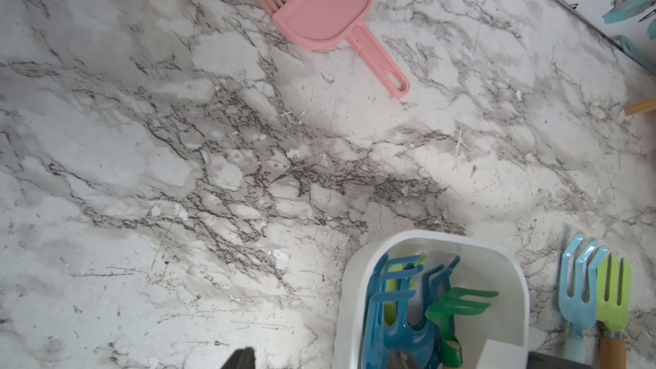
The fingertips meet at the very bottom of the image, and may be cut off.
State the distance between the gripper fingertips and the pale-blue fork at x=578, y=282. Measure in centimetres. Answer: 41.2cm.
Are the gripper fingertips closer than 9cm to the dark green rake at x=459, y=303? Answer yes or no. Answer: No.
Am I, at my fingertips, closer than 45cm to the ridged pink dustpan at x=323, y=15? Answer yes or no. Answer: Yes.
